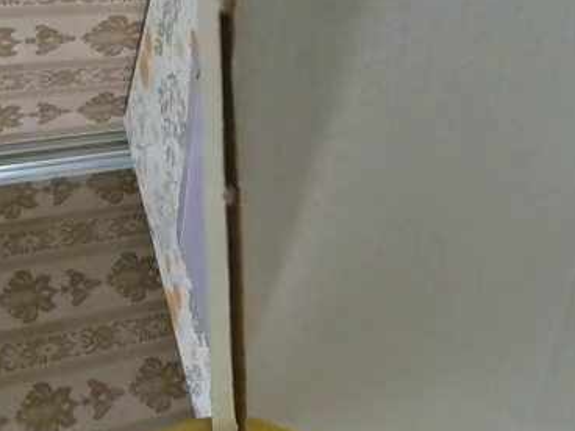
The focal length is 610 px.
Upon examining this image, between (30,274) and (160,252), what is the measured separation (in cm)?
18.2

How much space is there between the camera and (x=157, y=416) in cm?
72.8

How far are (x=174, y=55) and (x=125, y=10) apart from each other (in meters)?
0.114

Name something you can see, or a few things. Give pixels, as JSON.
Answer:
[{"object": "paper box", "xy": [461, 156]}]

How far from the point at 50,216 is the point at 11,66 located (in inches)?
8.73

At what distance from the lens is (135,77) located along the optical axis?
67.9 cm

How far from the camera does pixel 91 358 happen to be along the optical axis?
2.382 feet

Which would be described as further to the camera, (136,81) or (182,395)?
(182,395)

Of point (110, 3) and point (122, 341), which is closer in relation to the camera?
point (110, 3)

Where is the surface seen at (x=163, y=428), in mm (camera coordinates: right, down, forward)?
(-151, 259, 726)

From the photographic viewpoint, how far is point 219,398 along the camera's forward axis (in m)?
0.079

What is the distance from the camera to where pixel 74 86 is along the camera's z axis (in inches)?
27.29

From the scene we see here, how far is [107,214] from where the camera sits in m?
0.803

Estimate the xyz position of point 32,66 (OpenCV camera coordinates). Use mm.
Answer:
(-277, -163, 636)

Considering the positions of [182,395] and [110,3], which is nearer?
[110,3]

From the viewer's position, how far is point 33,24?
578 mm

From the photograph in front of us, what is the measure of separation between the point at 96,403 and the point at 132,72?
398 millimetres

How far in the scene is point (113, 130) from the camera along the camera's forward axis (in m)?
0.809
